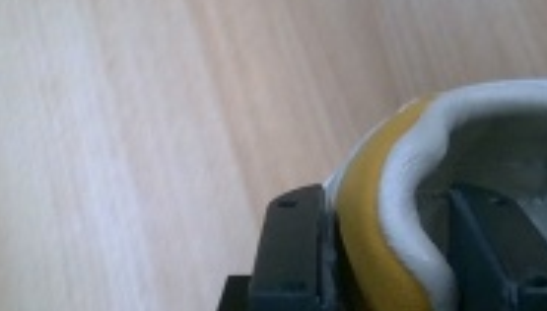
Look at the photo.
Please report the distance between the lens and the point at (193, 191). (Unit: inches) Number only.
7
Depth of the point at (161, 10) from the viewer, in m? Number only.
0.19
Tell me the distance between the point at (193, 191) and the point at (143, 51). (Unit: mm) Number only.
44
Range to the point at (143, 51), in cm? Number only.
18
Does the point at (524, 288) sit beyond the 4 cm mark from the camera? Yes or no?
yes
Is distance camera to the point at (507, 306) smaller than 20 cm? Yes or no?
yes
